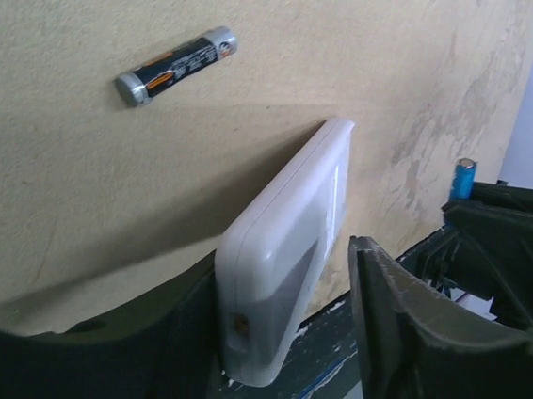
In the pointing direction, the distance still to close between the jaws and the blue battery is 57 millimetres.
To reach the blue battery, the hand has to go right.
